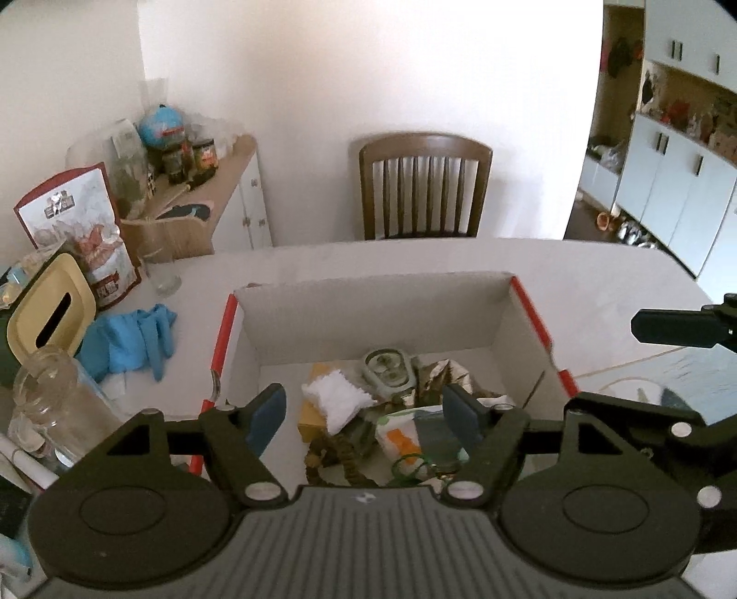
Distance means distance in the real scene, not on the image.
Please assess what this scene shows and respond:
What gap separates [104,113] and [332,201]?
0.815 m

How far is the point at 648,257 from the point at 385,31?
938mm

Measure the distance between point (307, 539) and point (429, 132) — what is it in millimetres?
1144

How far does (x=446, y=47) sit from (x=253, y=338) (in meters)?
1.051

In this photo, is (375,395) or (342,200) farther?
(342,200)

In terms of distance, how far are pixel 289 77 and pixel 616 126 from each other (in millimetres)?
2860

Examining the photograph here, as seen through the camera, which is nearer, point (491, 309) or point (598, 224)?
point (491, 309)

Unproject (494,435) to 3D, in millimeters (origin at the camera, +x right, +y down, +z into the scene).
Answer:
(35, 34, 83)

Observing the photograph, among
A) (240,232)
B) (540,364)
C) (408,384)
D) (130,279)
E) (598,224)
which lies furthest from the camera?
(598,224)

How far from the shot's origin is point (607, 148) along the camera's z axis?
6.879 ft

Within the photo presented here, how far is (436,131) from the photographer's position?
3.407 ft

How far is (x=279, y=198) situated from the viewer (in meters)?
1.131

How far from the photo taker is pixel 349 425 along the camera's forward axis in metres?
0.276

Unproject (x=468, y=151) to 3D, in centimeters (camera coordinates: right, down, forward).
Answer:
(33.2, -50.0, 99.4)

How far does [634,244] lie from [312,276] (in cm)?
252.3

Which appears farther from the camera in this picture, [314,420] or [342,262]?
[342,262]

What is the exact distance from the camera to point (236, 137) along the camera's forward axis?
943 millimetres

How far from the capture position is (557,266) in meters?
0.511

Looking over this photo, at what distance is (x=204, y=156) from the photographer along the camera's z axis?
2.532ft

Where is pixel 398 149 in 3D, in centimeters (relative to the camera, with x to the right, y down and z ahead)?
(10.3, -48.6, 98.3)

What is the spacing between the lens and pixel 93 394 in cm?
18.0

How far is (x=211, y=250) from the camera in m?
0.562

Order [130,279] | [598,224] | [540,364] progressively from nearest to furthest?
[540,364], [130,279], [598,224]
